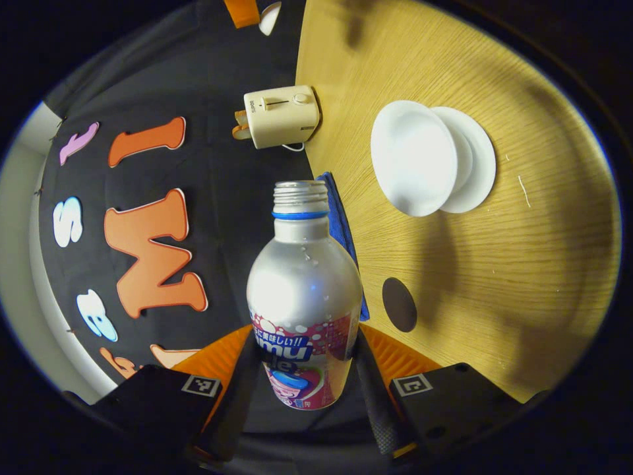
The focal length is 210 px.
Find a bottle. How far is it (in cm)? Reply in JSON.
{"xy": [304, 282], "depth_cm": 8.9}
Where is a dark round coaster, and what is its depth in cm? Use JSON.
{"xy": [395, 305], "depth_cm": 25.8}
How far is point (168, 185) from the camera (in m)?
0.462
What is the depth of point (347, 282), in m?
0.095
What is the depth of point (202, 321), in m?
0.480
